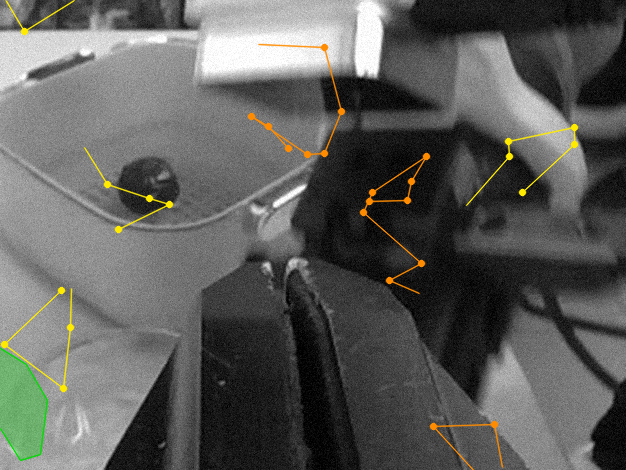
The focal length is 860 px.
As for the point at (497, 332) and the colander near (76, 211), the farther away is the colander near (76, 211).
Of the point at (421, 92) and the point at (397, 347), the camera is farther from the point at (421, 92).
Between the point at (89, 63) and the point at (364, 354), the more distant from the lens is the point at (89, 63).
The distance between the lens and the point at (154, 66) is 49 centimeters.
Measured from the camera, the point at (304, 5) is 14 centimeters away.
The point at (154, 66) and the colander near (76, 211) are 17 centimeters apart.
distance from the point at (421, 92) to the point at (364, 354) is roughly 10 centimeters
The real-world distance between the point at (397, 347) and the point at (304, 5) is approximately 9 centimeters.
